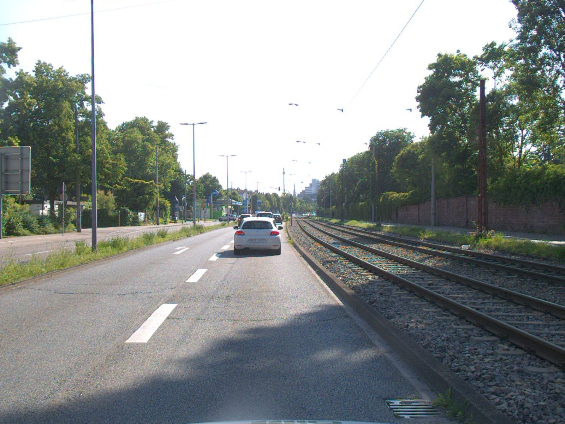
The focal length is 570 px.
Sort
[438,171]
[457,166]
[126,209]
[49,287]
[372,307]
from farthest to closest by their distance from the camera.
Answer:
[126,209], [438,171], [457,166], [49,287], [372,307]

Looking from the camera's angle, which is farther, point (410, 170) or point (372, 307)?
point (410, 170)

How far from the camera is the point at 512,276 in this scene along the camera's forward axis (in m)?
13.1

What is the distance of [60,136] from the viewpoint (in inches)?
2003

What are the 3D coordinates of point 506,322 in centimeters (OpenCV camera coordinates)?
(299, 141, 772)

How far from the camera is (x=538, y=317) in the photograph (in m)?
8.25

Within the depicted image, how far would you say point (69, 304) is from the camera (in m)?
9.72

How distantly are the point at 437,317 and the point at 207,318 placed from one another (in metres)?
3.34

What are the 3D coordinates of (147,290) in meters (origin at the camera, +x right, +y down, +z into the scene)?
(-2.79, 1.54, 11.69)

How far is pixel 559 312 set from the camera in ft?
27.6

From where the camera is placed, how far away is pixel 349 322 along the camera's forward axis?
830 centimetres

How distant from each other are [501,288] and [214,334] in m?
6.60

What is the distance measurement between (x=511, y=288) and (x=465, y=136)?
106 ft

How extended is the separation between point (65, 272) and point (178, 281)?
3.41 metres

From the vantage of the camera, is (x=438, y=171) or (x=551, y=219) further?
(x=438, y=171)

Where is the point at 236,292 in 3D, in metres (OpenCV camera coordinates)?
(-0.93, 1.55, 11.50)

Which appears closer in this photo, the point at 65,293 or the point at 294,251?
the point at 65,293

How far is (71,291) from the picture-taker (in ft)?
36.4

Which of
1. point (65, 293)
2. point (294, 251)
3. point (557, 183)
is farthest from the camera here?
point (557, 183)

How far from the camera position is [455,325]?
7477 millimetres

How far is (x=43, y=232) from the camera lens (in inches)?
1765

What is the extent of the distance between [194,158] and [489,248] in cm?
2978

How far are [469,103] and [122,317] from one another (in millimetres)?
41736
